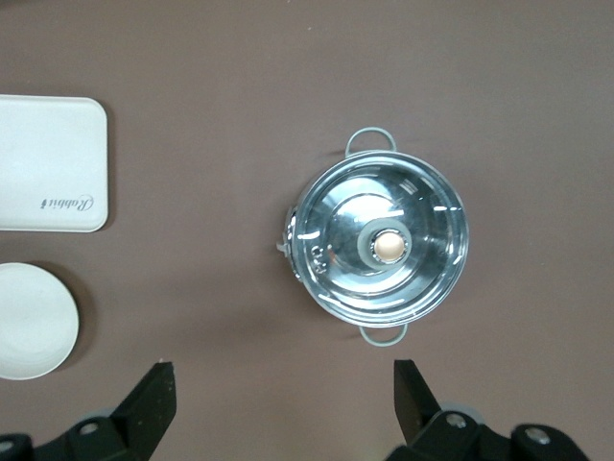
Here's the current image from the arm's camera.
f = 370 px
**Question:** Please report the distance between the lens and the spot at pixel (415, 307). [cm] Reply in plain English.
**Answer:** The spot at pixel (415, 307) has a depth from the camera of 53.1 centimeters.

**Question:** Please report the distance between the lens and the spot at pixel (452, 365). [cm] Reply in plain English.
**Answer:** The spot at pixel (452, 365) has a depth from the camera of 66.1 centimeters.

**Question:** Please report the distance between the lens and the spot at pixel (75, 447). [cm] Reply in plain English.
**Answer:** The spot at pixel (75, 447) has a depth from the camera of 9.6 centimeters.

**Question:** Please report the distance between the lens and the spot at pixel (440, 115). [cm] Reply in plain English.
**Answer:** The spot at pixel (440, 115) has a depth from the camera of 62.5 centimeters.

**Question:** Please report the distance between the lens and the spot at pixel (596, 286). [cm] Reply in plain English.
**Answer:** The spot at pixel (596, 286) has a depth from the camera of 65.4 centimeters.

